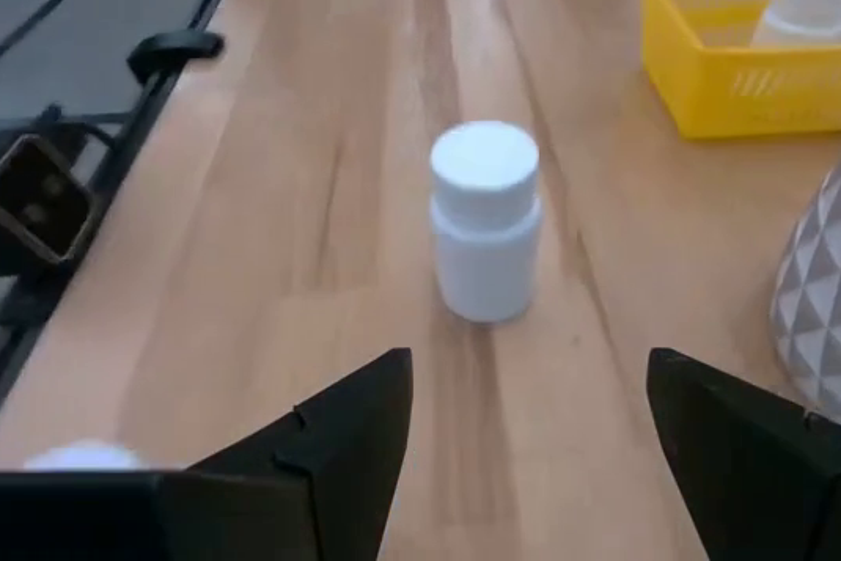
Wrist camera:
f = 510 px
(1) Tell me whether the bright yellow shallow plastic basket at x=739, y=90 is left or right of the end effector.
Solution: Going by the photo, right.
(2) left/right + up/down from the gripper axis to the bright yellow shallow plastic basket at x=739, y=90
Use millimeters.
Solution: Move the gripper 120 mm right and 56 mm up.
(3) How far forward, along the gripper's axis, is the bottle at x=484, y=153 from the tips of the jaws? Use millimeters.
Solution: 79 mm from the fingertips.
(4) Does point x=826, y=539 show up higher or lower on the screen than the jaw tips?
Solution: Point x=826, y=539 is lower in the image.
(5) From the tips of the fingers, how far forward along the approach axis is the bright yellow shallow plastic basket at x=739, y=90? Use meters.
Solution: Looks like 0.177 m.
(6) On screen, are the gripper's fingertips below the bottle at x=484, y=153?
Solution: Yes.
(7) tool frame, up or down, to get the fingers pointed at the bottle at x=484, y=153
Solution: In the tool frame, the vertical direction toward the bottle at x=484, y=153 is up.
